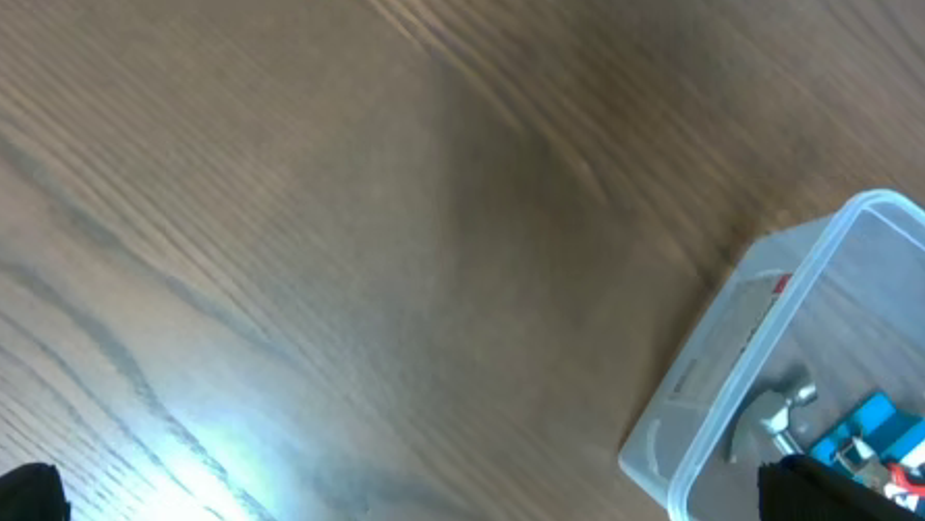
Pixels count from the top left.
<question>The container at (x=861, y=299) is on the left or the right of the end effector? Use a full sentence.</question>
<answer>To grasp the container at (x=861, y=299), the jaws have to slide right.</answer>
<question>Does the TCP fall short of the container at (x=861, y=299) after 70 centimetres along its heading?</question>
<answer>no</answer>
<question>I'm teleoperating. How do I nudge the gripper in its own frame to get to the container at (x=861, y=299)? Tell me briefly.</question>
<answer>It's 25.6 centimetres right, 13.1 centimetres down and 27.9 centimetres forward.</answer>
